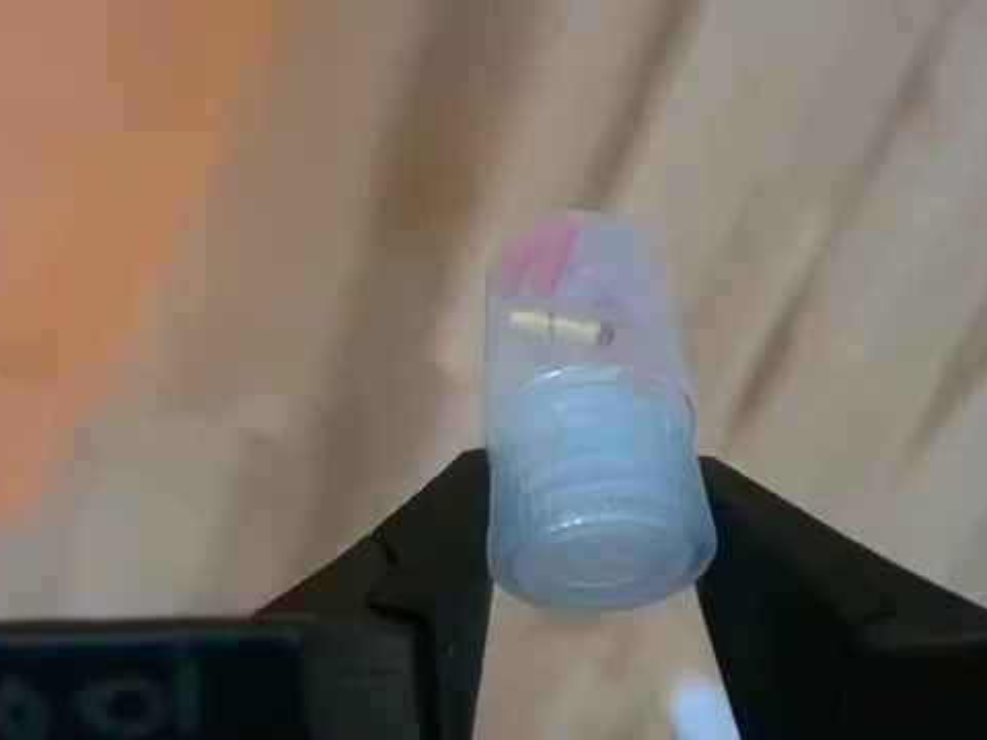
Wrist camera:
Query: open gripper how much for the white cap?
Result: approx. 0.03 m
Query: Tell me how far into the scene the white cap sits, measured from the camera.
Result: approx. 0.10 m
